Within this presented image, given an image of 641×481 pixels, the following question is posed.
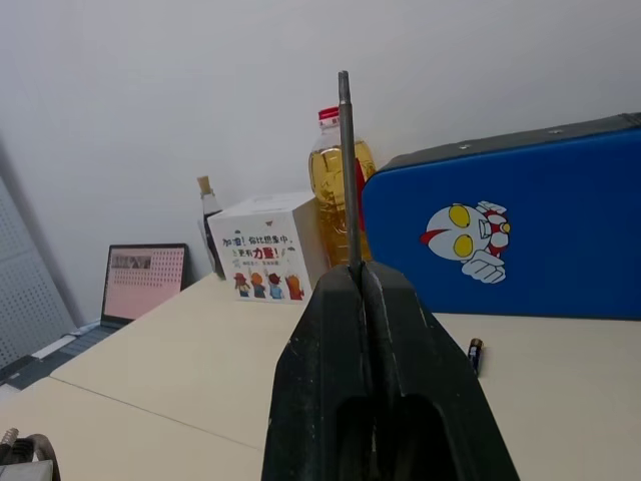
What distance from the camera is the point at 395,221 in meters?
0.47

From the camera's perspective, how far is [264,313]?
595 millimetres

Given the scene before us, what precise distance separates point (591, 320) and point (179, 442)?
1.434 ft

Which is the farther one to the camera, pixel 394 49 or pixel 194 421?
pixel 394 49

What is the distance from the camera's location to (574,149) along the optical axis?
1.188ft

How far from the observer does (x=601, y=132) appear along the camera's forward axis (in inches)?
14.04

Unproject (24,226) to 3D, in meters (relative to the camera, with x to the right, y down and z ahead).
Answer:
(-0.969, -0.039, 1.279)

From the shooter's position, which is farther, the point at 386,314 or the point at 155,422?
the point at 155,422

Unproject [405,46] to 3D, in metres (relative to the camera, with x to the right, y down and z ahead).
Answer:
(0.122, -0.265, 0.535)

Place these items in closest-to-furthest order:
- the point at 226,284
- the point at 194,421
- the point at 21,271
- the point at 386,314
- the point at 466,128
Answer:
the point at 386,314 → the point at 194,421 → the point at 466,128 → the point at 226,284 → the point at 21,271

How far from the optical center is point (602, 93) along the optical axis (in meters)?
0.45

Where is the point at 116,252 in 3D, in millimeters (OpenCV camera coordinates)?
(-544, 36, 1058)

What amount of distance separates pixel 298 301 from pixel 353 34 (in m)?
0.40

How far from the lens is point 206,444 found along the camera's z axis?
1.204 ft

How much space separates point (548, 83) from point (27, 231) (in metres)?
1.50

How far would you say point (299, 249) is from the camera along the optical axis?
22.17 inches

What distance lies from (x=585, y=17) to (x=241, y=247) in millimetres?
527

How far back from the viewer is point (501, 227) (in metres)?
0.41

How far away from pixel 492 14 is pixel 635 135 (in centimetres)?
23.8

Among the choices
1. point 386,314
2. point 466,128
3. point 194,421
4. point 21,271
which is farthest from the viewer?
point 21,271

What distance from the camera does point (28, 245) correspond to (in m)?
1.28

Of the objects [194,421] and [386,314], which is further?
[194,421]

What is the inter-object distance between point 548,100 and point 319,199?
1.032 feet
